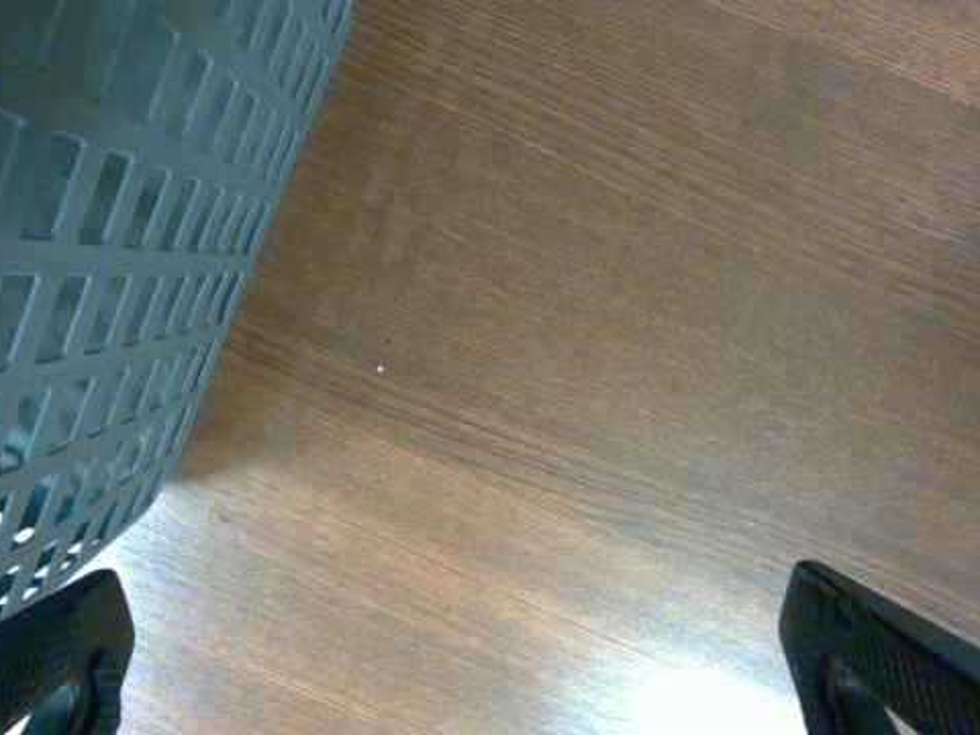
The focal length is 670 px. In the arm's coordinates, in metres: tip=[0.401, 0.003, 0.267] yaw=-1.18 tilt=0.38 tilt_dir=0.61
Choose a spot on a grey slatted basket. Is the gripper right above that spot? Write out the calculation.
Grey slatted basket: at (54, 145)
Where the gripper would land: (501, 391)
Error right in the picture ≈ -0.099 m
Error up in the picture ≈ 0.080 m
Picture right, in the arm's axes = (cos(yaw), sin(yaw)) = (cos(-1.18), sin(-1.18)) = (0.381, -0.925)
Picture up, in the arm's axes = (-sin(yaw), cos(yaw)) = (0.925, 0.381)
Move = error right × picture right + error up × picture up = -0.099 × (0.381, -0.925) + 0.080 × (0.925, 0.381) = (0.036, 0.122) m
New position = tip + move = (0.401, 0.003) + (0.036, 0.122) = (0.437, 0.125) m
Length of the move = √(0.036² + 0.122²) = 0.127 m
Lined up (within 0.02 m)? 0.127 ≥ 0.02, so no
